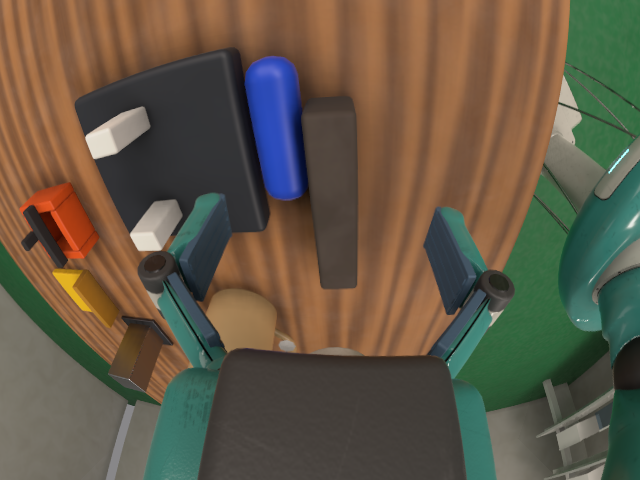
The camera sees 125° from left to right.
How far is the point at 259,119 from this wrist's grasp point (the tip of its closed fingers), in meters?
0.12

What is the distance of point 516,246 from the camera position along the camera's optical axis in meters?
1.39

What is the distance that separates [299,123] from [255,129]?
1.40 inches

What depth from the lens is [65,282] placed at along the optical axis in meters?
0.42

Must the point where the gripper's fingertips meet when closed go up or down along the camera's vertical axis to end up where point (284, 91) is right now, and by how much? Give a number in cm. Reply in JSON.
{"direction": "up", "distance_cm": 10.0}

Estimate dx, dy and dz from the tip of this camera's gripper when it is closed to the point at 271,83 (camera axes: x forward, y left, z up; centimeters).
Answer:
(5.4, 4.0, 10.4)

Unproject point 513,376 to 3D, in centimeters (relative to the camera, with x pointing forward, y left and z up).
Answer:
(267.3, -227.6, -160.5)

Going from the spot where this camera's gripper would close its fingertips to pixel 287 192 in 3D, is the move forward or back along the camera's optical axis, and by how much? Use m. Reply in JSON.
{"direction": "forward", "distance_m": 0.116}

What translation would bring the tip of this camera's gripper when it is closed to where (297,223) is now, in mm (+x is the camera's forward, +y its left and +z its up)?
(190, 30, 9)

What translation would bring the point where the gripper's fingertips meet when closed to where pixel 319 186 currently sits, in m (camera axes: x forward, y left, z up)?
(0.095, 0.005, 0.033)

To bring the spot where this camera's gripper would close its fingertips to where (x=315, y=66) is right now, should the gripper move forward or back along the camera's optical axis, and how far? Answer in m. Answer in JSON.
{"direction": "forward", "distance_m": 0.080}

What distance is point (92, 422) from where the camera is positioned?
3349mm

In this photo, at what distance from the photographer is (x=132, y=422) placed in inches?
150.96

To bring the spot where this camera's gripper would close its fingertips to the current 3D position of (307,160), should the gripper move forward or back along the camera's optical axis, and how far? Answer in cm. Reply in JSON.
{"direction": "forward", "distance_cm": 8.2}

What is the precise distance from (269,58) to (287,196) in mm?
119

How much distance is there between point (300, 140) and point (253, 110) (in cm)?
4.5

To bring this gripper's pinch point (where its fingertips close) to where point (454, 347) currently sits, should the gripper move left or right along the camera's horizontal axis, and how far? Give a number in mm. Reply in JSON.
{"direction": "right", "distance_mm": 34}

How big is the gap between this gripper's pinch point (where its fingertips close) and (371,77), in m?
0.16

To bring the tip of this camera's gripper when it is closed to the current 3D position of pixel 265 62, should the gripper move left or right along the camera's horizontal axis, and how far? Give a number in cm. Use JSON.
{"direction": "left", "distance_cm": 4.5}

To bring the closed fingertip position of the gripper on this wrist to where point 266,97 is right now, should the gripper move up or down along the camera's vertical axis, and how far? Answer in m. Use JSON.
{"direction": "up", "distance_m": 0.095}
